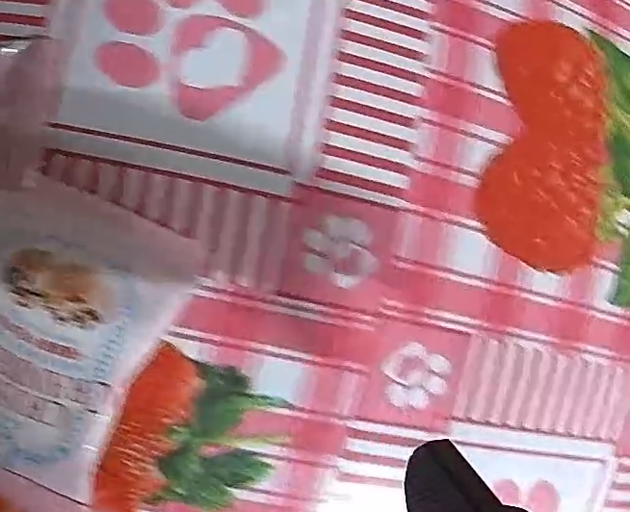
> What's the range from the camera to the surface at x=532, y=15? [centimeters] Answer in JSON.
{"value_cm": 19.8}
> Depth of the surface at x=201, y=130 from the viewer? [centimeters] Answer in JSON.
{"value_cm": 17.6}
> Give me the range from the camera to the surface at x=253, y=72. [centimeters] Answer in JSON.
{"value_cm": 17.9}
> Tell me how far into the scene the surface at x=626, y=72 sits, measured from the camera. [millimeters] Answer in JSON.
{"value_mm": 207}
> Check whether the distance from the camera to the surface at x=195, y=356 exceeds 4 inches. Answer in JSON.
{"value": true}
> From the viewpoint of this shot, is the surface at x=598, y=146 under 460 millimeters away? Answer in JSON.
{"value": true}
